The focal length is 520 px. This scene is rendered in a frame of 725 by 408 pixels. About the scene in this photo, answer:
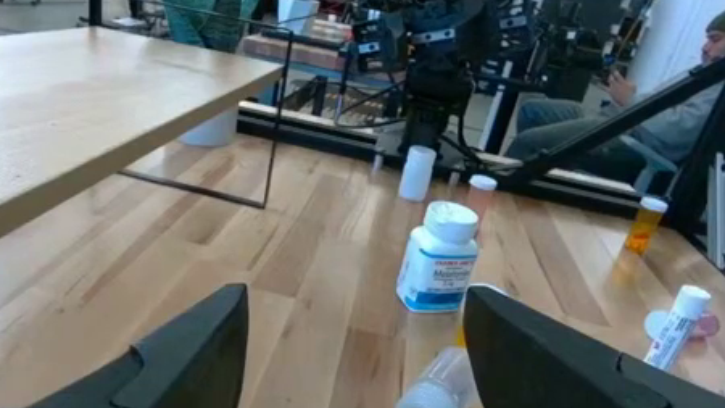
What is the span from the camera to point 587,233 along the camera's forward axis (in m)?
0.667

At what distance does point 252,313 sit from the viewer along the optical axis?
37.5 cm

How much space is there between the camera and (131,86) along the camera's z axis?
12.44 inches

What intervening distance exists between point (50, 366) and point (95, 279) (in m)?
0.093

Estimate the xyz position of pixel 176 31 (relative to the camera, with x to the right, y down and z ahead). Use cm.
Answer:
(-23.0, -21.2, 63.0)

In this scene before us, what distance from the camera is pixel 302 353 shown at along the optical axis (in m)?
0.346

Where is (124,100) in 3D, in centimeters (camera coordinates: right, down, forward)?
(-13.6, -5.9, 28.8)

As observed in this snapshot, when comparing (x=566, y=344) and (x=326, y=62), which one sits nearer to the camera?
(x=566, y=344)

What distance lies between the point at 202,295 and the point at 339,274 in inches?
4.83

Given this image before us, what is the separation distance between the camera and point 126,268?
391 mm

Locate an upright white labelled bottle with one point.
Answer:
[443,255]

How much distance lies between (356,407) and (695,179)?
2.010ft

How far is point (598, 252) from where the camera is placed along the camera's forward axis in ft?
2.014

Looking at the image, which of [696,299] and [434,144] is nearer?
[696,299]

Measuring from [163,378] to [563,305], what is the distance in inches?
18.63

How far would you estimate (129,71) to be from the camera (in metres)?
0.350

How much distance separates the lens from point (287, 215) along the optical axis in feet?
1.763

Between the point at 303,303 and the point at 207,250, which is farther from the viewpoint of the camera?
the point at 207,250
